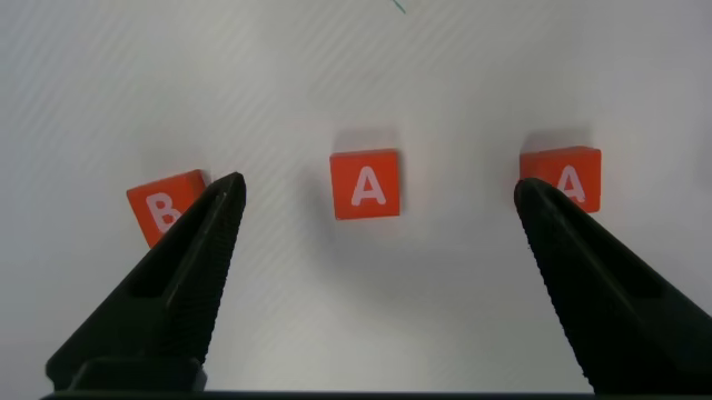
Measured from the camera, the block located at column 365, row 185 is 6.3 inches away.
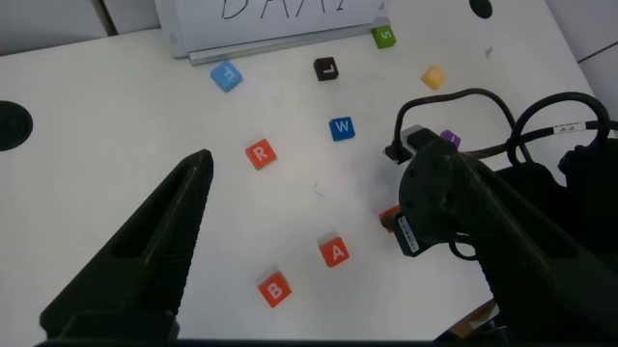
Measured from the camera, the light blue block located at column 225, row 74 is 16.3 inches away.
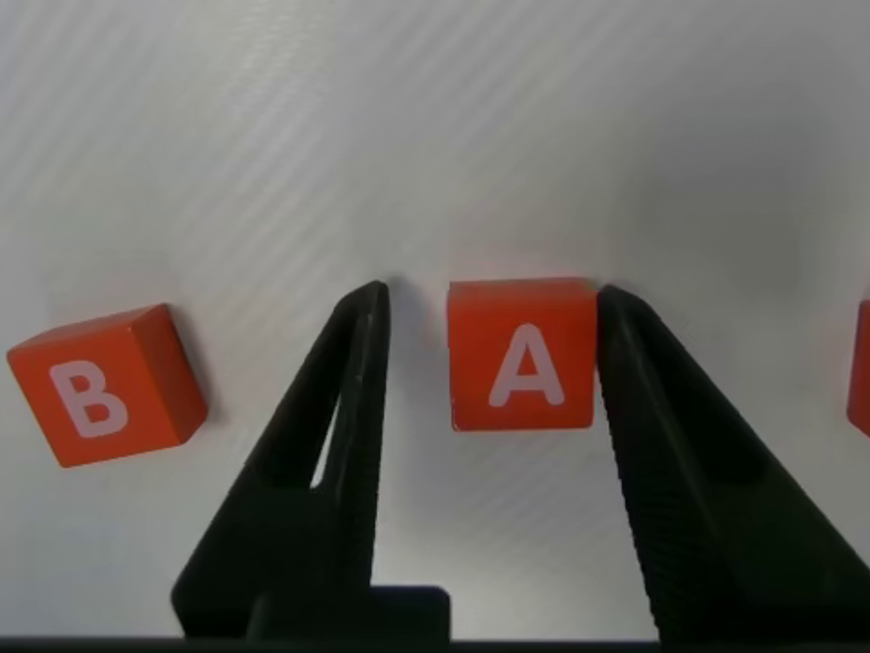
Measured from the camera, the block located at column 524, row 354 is 4.6 inches away.
